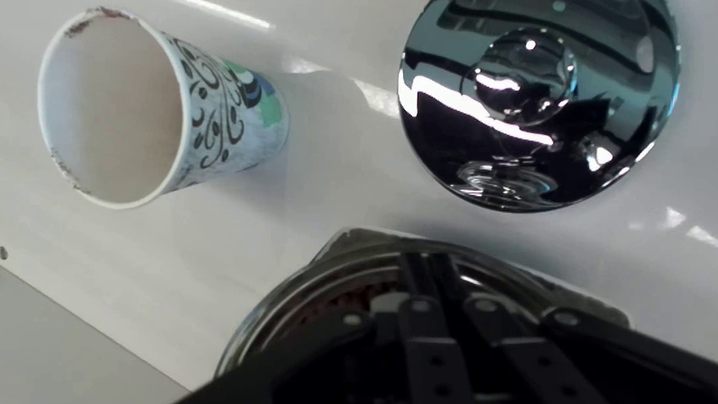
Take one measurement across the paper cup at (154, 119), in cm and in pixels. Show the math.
True size: about 8.4 cm
Edge pixels: (113, 208), (190, 44)
Apparent size = sqrt((190 - 113)^2 + (208 - 44)^2) = 181 px
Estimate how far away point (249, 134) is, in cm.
26.2
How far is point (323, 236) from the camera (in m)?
0.323
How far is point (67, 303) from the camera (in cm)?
44.2
